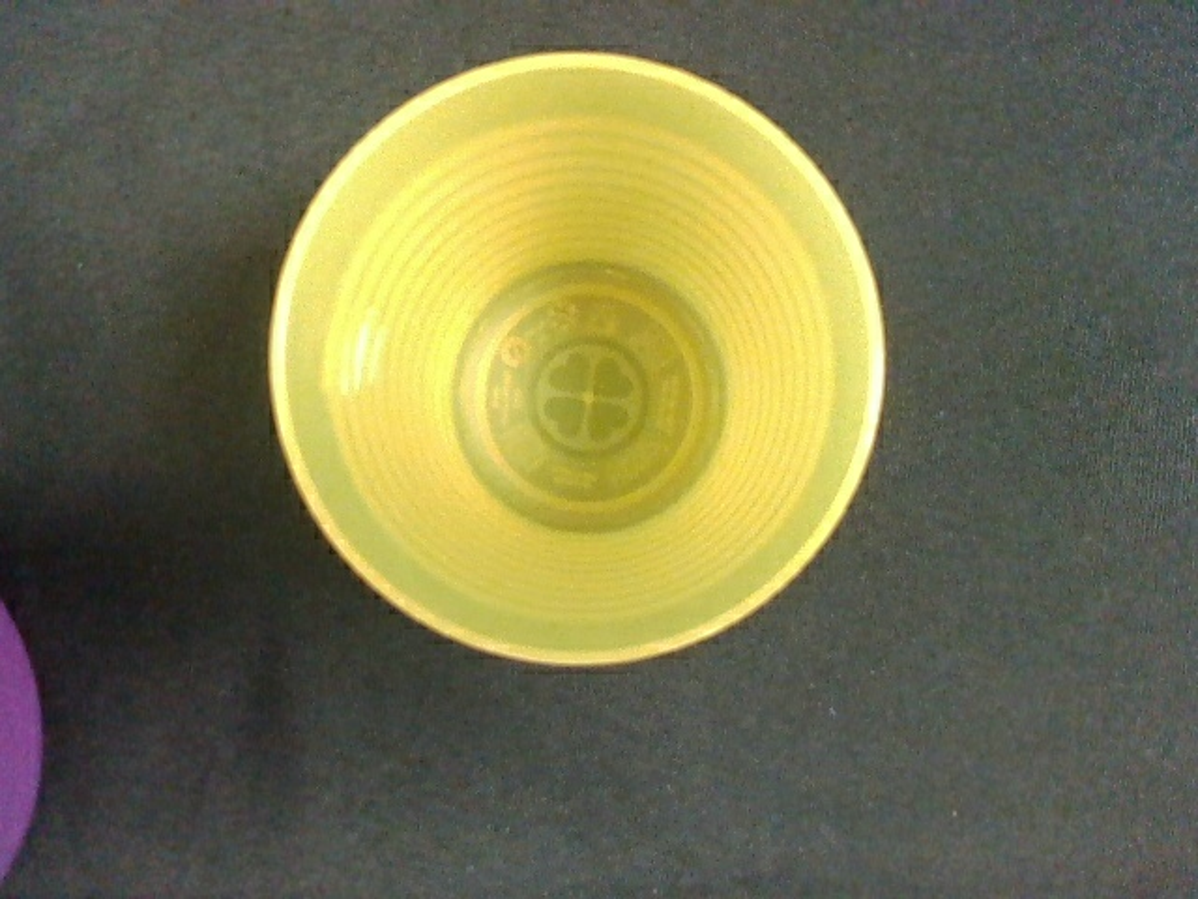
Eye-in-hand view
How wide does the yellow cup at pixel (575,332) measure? about 7.8 centimeters
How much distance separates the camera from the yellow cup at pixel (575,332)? about 22.7 centimeters
